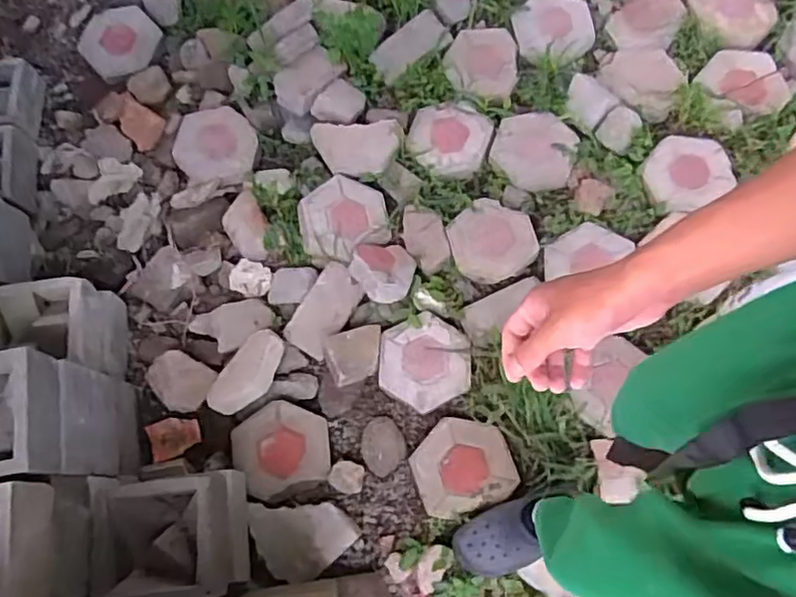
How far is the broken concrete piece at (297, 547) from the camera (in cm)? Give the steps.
Edge pixels: (250, 534), (359, 534)
Real size: about 21.9 cm
Size in the image = 359 - 250 = 109 px
Focal length: about 630 px
Depth = focal length * real size / size in the image = 630 * 21.9 / 109 = 126.6 cm
